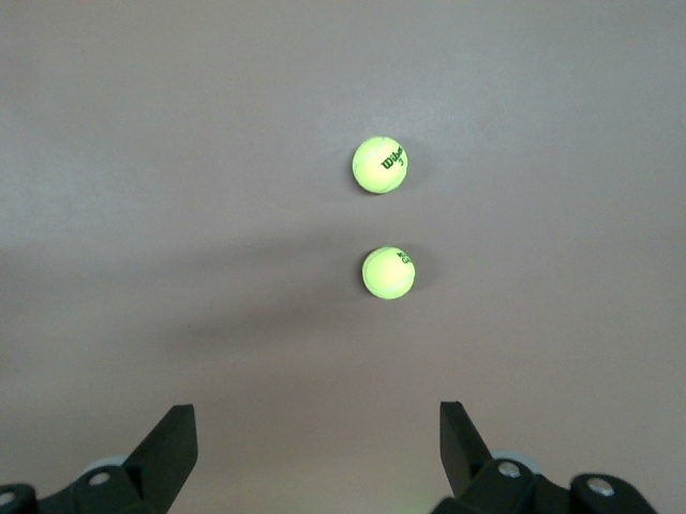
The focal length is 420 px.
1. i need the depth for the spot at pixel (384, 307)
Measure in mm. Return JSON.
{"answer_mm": 586}
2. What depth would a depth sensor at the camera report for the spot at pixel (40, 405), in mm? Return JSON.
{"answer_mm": 621}
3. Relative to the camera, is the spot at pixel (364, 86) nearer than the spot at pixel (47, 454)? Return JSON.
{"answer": true}
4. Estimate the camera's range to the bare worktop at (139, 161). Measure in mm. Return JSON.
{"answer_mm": 550}
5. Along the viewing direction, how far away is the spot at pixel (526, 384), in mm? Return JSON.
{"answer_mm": 605}
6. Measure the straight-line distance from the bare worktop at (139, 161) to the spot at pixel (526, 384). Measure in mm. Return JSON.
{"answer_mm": 628}
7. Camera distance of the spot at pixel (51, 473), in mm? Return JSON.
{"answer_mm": 643}
